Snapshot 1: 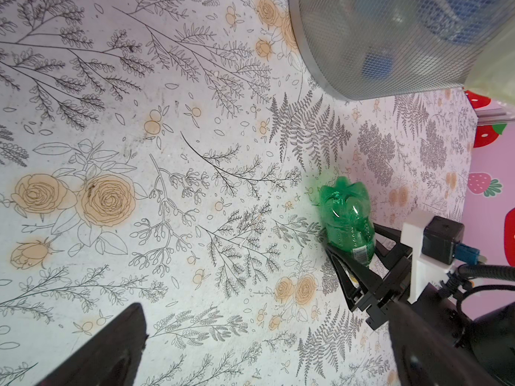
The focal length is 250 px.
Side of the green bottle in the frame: right.
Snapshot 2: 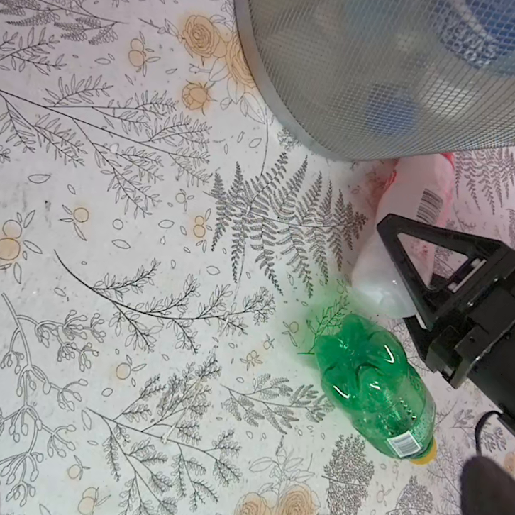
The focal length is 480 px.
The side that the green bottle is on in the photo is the right.
